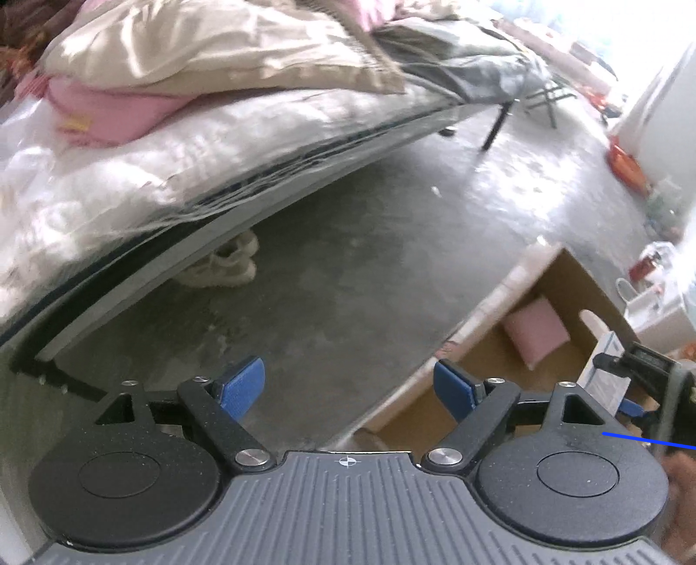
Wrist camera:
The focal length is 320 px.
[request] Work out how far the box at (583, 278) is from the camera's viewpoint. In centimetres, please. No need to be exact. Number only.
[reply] 38
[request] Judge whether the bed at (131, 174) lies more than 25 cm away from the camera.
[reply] yes
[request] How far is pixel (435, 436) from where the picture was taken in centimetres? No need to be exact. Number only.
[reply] 36
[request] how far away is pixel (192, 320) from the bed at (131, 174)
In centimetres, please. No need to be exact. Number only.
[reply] 56
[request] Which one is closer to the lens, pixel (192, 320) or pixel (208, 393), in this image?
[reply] pixel (208, 393)
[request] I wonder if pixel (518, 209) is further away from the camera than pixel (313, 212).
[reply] yes
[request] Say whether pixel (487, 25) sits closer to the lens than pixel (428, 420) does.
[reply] no
